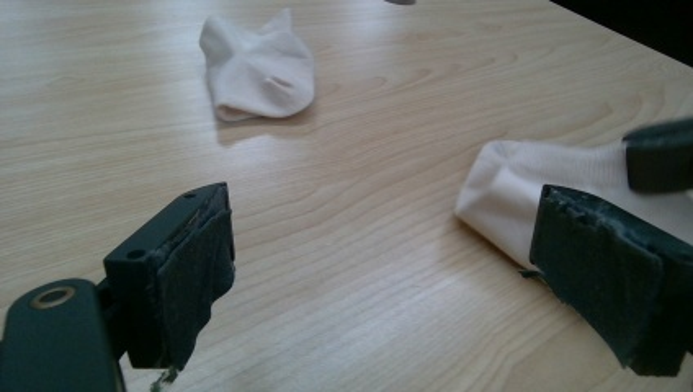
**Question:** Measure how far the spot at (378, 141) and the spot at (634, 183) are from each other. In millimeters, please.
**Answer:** 135 mm

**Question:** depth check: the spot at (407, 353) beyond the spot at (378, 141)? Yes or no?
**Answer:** no

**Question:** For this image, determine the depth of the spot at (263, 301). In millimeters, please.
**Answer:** 146 mm

